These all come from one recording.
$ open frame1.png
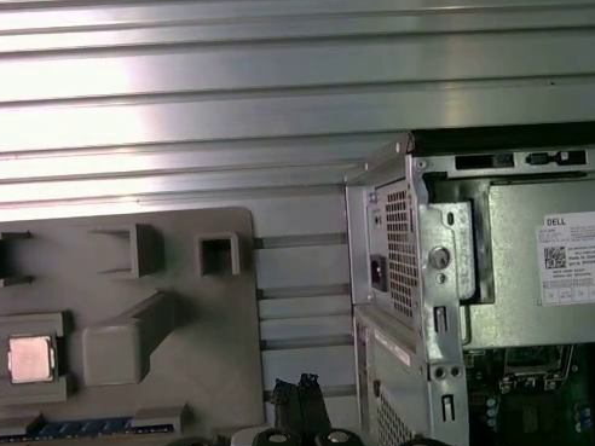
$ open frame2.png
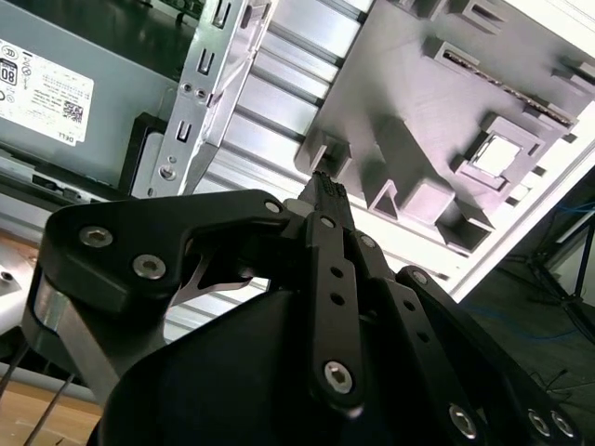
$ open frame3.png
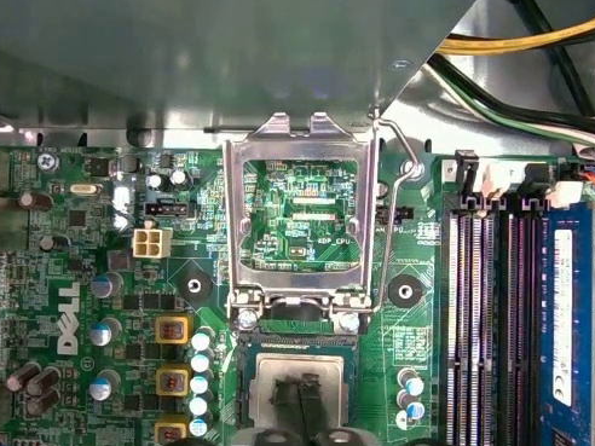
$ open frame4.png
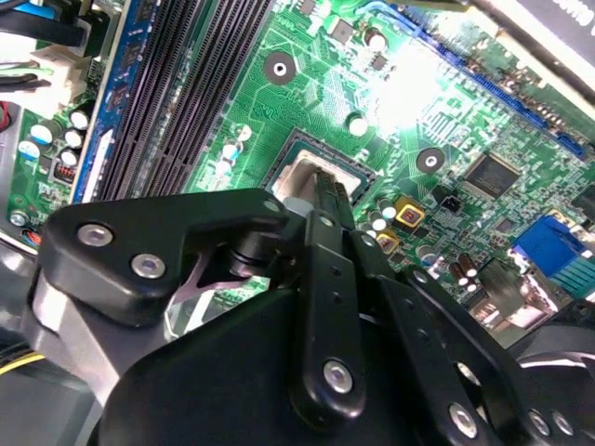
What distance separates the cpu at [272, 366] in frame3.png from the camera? The cpu at [272, 366] in frame3.png sits about 16.5 centimeters away.
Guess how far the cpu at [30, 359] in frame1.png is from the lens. Somewhere near 34.1 centimeters.
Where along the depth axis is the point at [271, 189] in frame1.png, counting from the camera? I'd say 37.9 centimeters.
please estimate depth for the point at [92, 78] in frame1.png I'd estimate 36.9 centimeters.
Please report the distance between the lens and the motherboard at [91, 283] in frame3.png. It's 17.1 centimeters away.
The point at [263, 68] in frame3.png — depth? The point at [263, 68] in frame3.png sits about 10.9 centimeters away.
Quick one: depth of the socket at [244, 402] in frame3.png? 16.7 centimeters.
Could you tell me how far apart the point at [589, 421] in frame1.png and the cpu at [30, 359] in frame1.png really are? I get 42.3 centimeters.
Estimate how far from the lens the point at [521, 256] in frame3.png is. Estimated at 16.8 centimeters.
